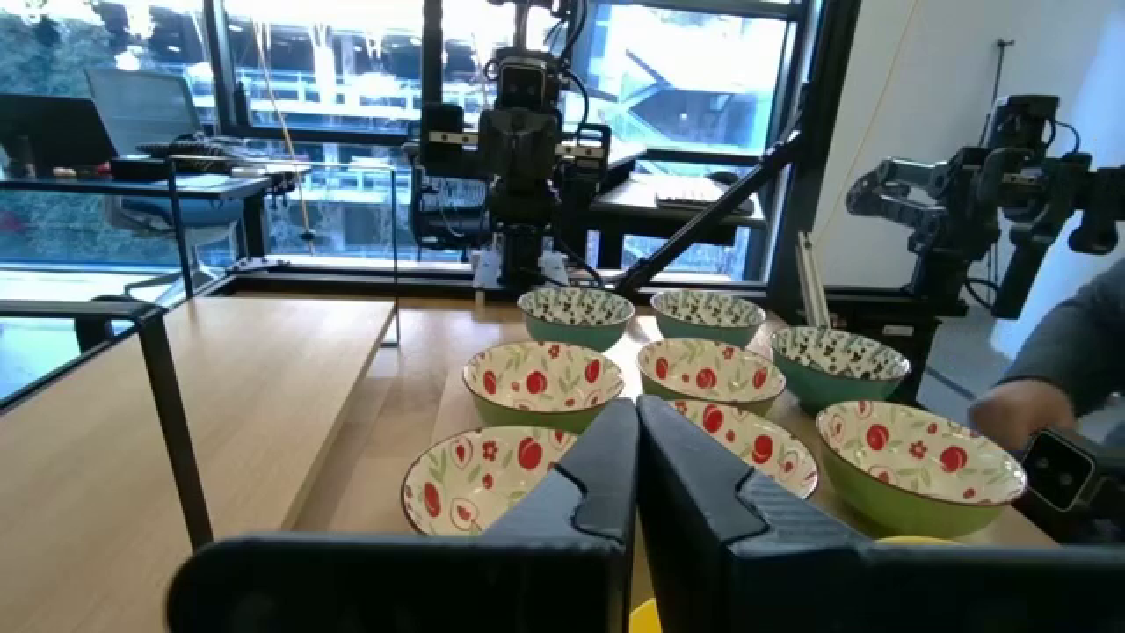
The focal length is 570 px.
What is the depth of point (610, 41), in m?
3.01
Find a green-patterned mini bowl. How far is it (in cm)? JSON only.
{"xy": [540, 384], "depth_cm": 47.7}
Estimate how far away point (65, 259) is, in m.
2.87
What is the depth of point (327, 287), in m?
0.72
